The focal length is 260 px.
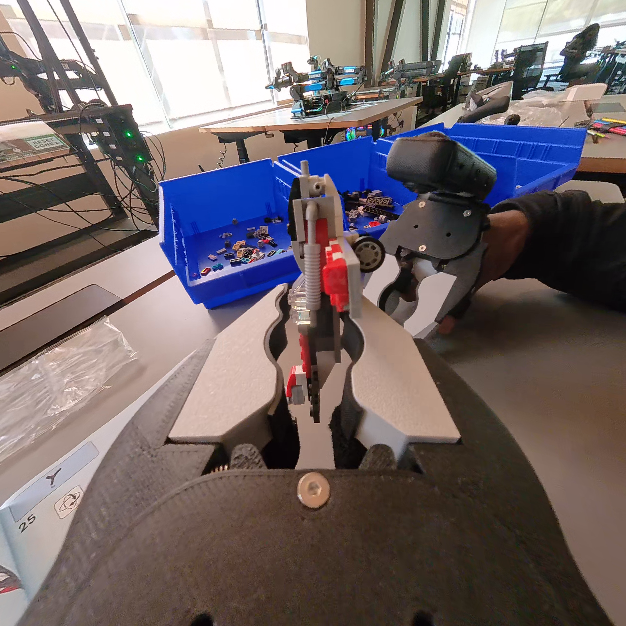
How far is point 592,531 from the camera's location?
0.511 ft

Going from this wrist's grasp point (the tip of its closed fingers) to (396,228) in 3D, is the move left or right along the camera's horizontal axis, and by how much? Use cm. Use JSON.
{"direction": "right", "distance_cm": 7.9}

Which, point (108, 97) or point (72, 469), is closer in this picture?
point (72, 469)

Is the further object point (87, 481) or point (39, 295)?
point (39, 295)

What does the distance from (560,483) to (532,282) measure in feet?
0.783

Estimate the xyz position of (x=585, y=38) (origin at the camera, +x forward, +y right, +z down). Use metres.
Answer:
(3.835, 3.982, -4.011)

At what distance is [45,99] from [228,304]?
1.729 m

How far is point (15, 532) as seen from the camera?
181 mm

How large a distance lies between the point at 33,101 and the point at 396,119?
4.422 metres

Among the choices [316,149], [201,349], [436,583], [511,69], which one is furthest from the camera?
[511,69]

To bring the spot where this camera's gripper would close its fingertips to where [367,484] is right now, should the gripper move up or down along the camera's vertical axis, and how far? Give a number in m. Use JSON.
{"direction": "down", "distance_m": 0.050}

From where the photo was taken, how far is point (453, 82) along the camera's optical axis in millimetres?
4708

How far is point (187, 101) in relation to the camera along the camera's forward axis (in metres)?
2.496

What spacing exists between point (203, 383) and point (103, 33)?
10.196ft

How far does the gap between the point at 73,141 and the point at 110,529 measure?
92.19 inches

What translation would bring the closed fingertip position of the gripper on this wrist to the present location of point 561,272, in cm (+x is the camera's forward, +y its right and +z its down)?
(10.5, 24.3, -2.4)

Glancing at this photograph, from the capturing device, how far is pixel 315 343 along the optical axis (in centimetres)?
12.1

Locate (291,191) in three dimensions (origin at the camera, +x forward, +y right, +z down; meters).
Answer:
(0.111, -0.009, -0.051)

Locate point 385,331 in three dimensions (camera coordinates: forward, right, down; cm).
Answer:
(9.7, 2.7, 0.7)

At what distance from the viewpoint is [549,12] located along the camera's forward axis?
4443 millimetres

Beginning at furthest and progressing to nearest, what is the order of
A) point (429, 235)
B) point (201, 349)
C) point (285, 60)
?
point (285, 60) → point (429, 235) → point (201, 349)

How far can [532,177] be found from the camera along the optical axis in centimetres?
51.3

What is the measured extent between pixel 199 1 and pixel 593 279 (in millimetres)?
3655

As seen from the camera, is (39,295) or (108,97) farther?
(108,97)

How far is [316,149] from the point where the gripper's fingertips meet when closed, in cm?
48.8

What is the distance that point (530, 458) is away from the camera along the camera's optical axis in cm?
18.6

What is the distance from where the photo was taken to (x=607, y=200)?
46.4cm
